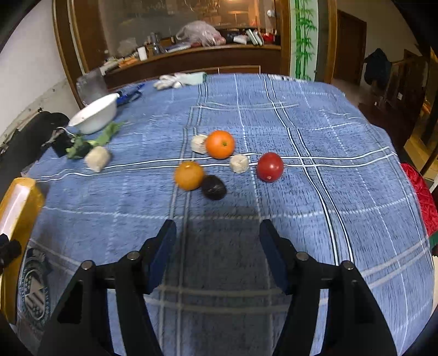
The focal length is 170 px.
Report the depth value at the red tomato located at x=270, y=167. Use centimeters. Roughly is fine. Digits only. 17
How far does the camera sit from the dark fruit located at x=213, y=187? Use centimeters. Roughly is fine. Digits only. 16
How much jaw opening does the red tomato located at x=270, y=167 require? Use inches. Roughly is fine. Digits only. 1
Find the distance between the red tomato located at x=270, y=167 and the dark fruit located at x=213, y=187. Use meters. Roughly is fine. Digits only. 0.06
